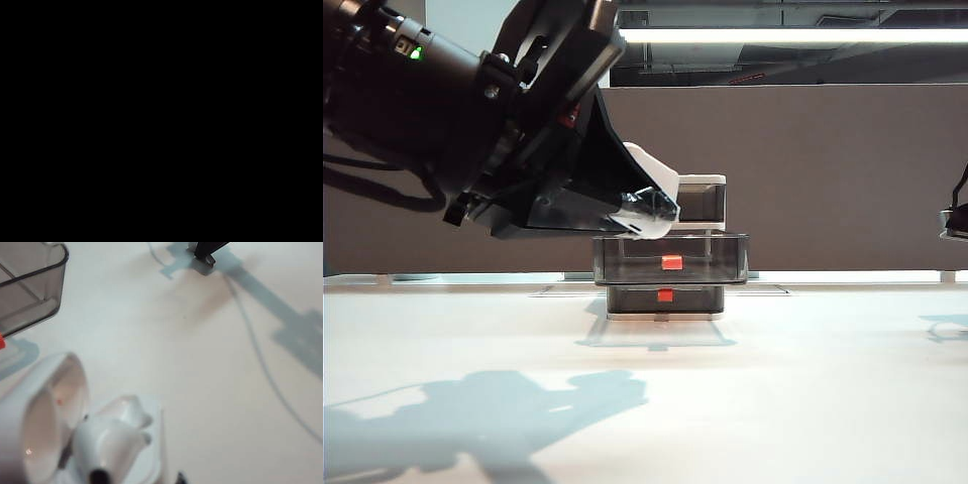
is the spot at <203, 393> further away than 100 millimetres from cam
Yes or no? Yes
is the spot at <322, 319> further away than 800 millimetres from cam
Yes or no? No
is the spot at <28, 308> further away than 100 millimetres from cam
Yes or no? Yes
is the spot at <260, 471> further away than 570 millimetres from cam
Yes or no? No
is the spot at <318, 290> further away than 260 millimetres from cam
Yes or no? Yes
